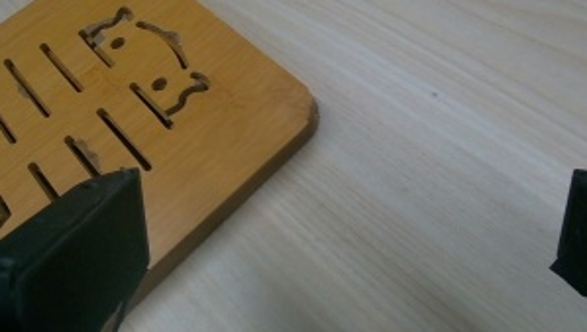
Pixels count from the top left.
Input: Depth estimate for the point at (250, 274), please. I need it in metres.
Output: 0.137 meters
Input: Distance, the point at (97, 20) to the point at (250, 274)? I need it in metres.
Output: 0.128 meters
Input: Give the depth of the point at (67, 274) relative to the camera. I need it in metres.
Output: 0.063 meters
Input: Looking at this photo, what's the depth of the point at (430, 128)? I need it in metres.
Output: 0.148 meters
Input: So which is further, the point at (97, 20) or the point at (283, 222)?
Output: The point at (97, 20)
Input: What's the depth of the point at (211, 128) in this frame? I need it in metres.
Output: 0.150 meters
